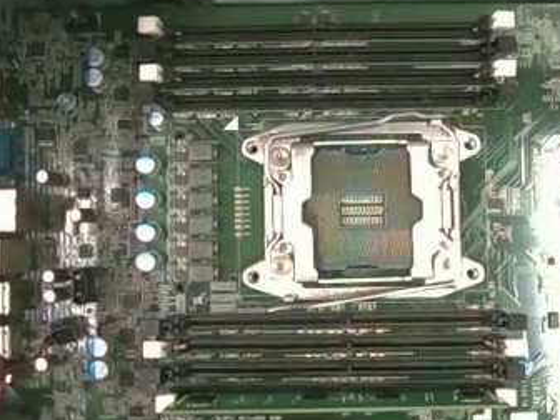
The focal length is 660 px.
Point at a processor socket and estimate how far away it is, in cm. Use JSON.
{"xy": [362, 197], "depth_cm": 28.4}
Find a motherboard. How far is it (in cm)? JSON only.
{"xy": [295, 222], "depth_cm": 28.1}
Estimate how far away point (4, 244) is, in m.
0.264
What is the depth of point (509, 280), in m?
0.285
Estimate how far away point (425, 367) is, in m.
0.282
